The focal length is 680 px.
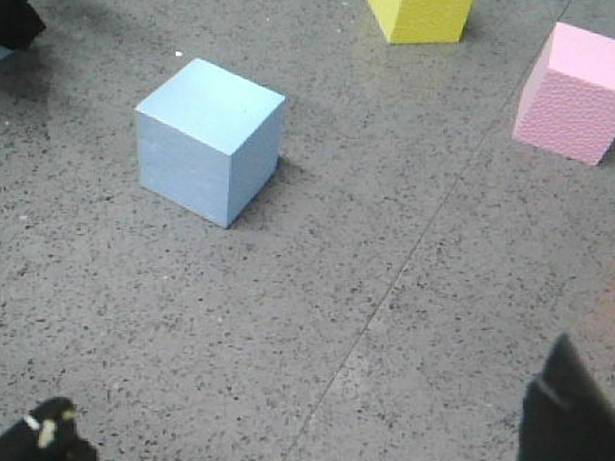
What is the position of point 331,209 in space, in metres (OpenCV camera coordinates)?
(0.014, -0.013, 0.418)

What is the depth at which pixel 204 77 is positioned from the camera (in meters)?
0.388

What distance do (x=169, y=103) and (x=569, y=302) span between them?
9.88 inches

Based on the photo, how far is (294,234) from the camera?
400mm

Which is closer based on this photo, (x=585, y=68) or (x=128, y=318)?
(x=128, y=318)

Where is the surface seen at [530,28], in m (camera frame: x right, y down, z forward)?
(0.187, -0.170, 0.593)

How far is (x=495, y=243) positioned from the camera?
42.1cm

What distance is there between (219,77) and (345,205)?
107 millimetres

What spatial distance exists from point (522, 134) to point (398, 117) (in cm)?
8.7

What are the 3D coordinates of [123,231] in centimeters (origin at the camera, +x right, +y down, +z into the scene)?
(-10.3, 0.1, 38.1)

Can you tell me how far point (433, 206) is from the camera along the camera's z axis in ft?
1.421

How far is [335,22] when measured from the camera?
55.4 centimetres

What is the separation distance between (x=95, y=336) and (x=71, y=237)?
2.60 inches

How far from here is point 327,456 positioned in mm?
314

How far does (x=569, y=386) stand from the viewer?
10.9 centimetres

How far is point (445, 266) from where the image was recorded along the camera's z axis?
1.320 ft

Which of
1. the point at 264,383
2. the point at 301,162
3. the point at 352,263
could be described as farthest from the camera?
the point at 301,162

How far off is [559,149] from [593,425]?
16.48 inches

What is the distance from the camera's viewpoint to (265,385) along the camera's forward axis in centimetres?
33.3

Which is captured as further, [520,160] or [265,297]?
[520,160]

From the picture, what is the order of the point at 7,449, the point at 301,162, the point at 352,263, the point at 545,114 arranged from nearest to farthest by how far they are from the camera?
the point at 7,449 → the point at 352,263 → the point at 301,162 → the point at 545,114

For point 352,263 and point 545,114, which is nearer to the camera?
point 352,263

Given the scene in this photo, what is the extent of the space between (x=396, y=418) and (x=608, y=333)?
14.1cm
